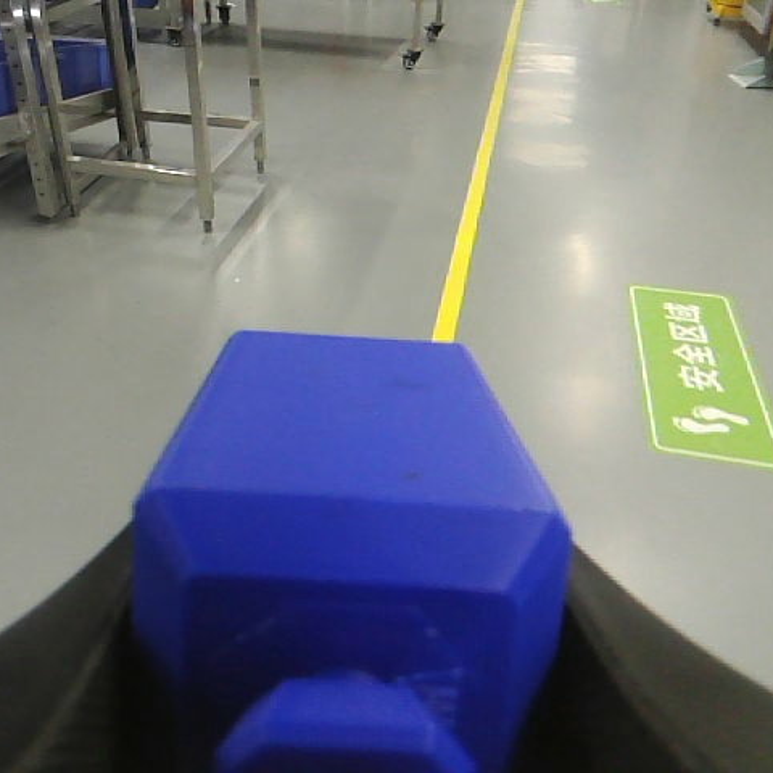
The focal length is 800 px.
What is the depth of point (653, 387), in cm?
191.7
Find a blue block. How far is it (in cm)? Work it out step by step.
Pixel: (348, 511)
Opposite edges: (136, 541), (567, 561)
Apparent size = √((567 − 136)² + (561 − 541)²) = 431 px
Real size ≈ 4.6 cm
Distance = focal length × real size / apparent size = 800 × 4.6 / 431 = 8.5 cm
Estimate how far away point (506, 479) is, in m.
0.091
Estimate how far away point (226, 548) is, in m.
0.079
